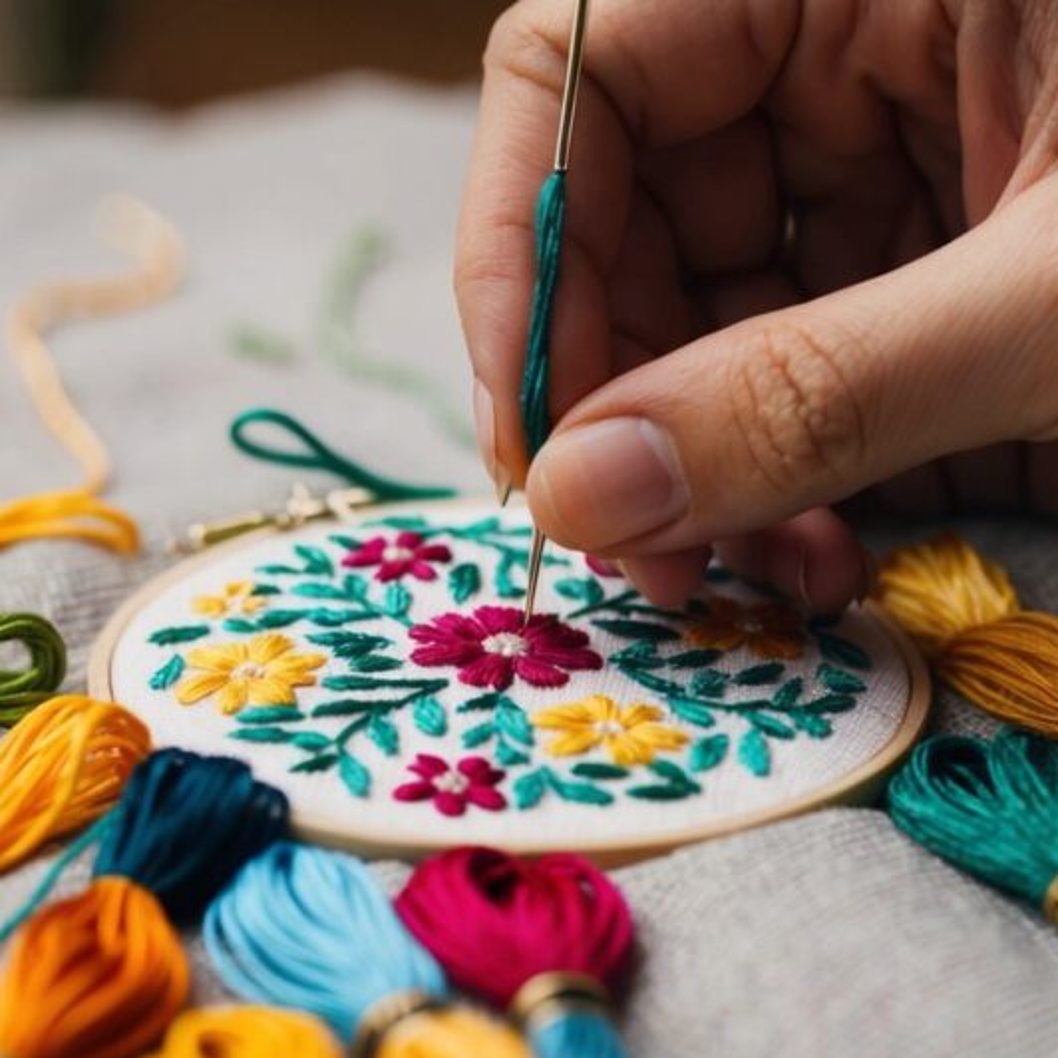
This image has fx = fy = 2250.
Input: What depth would a depth sensor at the camera report for pixel (730, 679)? Give it in centimetres. Just the number.
Output: 24.1
Input: Find the depth of the embroidery hoop at pixel (480, 828). Give it in centimetres. Just the number.
Output: 21.9
Input: How far away from the viewer does pixel (219, 923) sit? Give it in centimetres. Just the number.
Output: 21.2
Input: Is the gap between the camera and pixel (708, 514) smaller than 50 centimeters? True or false?
Output: true
Input: Find the distance between pixel (665, 424) and the camera. Give it in centimetres. Just the number.
Output: 22.8
Input: how far away is pixel (730, 679) from the embroidery hoop at pixel (480, 828)
Give it in centimetres. Just the number.
Output: 3.7
Input: How far do you reckon pixel (708, 514) is from pixel (665, 424)? Give it in centimetres. Just the number.
Output: 1.0
